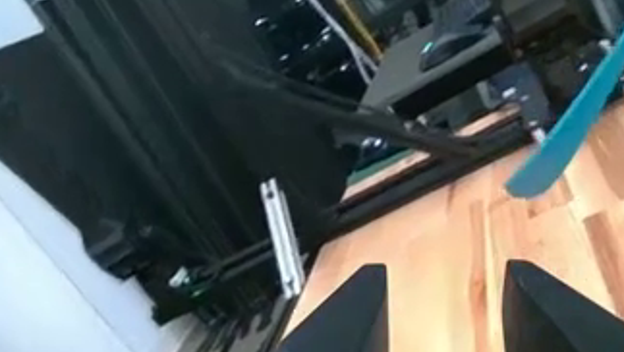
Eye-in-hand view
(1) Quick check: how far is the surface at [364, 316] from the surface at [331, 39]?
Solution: Approx. 3.578 m.
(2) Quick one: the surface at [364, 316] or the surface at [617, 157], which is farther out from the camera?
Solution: The surface at [617, 157].
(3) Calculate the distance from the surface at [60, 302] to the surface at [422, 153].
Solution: Approx. 2.497 m.
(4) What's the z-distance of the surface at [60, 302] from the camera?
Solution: Approx. 2.877 m.
